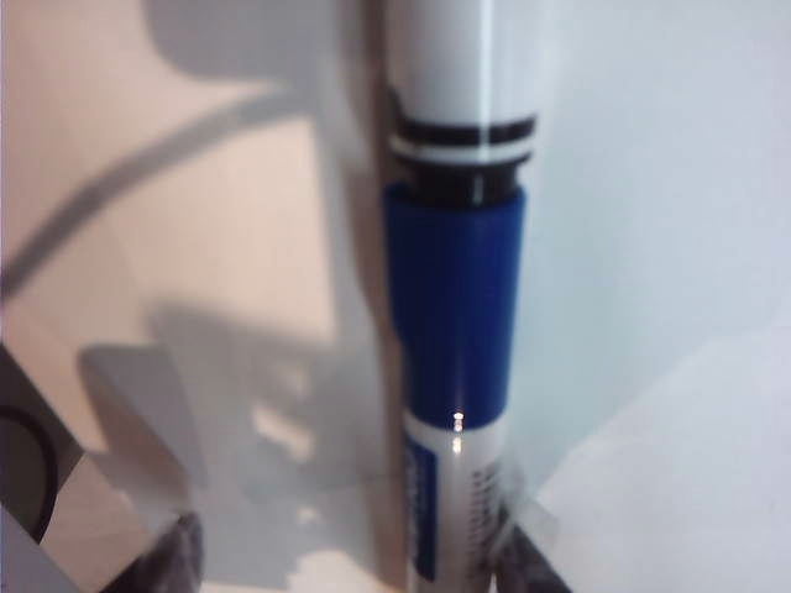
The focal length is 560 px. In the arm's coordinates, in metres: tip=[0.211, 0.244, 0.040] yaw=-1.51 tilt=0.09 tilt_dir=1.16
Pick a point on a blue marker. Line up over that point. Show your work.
Blue marker: at (460, 68)
Going straight down, the gripper lands at: (360, 468)
Error right in the picture ≈ 0.014 m
Error up in the picture ≈ 0.070 m
Picture right, in the arm's axes = (cos(yaw), sin(yaw)) = (cos(-1.51), sin(-1.51)) = (0.061, -0.998)
Picture up, in the arm's axes = (-sin(yaw), cos(yaw)) = (0.998, 0.061)
Move = error right * picture right + error up * picture up = 0.014 * (0.061, -0.998) + 0.070 * (0.998, 0.061) = (0.071, -0.010) m
Goal = tip + move = (0.211, 0.244) + (0.071, -0.010) = (0.282, 0.234) m
Distance to move = sqrt(0.071^2 + (-0.010)^2) = 0.072 m
Already lined up (within 0.02 m)? 0.072 >= 0.02, so no
